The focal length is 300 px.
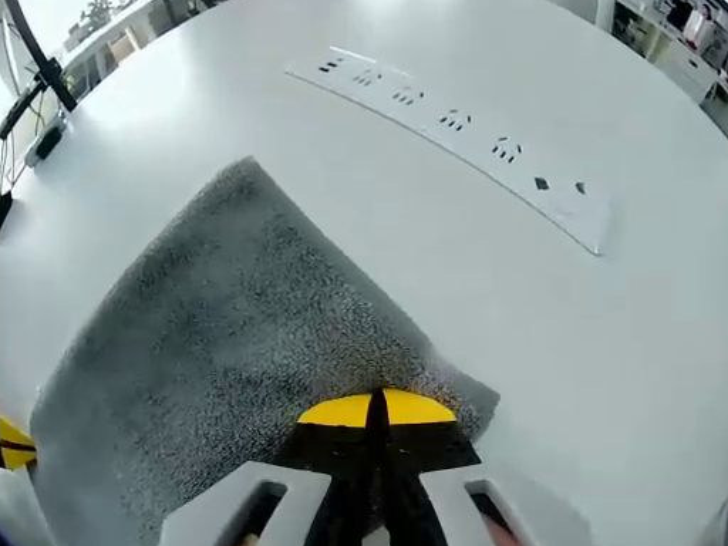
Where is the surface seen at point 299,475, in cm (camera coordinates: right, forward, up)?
(-1.6, 6.0, -4.9)

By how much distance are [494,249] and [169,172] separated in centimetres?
22.8

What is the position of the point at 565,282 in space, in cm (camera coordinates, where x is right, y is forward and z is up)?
(11.0, 13.8, -0.6)

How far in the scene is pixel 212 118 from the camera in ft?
0.672

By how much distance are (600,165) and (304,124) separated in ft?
0.746

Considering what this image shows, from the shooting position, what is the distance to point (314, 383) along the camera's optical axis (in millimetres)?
114

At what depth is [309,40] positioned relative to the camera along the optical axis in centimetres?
24.8

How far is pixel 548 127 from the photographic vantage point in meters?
0.183

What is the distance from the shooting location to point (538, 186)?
0.531 feet

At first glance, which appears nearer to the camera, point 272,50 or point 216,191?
point 216,191

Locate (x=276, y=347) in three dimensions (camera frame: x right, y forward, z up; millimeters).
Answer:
(-36, 117, -31)

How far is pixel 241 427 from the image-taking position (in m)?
0.108

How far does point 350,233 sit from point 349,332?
0.057 m

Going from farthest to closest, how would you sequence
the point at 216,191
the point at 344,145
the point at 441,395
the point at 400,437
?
the point at 344,145
the point at 216,191
the point at 441,395
the point at 400,437

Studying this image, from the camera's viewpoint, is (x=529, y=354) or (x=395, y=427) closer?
(x=395, y=427)

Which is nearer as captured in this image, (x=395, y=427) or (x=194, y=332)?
(x=395, y=427)

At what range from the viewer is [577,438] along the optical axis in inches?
4.21

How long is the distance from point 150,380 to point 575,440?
0.212 metres

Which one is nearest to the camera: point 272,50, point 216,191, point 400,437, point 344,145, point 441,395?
point 400,437

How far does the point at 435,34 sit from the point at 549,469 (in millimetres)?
382

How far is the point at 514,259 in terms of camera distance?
0.145 meters

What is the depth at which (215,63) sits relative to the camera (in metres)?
0.250

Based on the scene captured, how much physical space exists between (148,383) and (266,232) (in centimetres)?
9.7
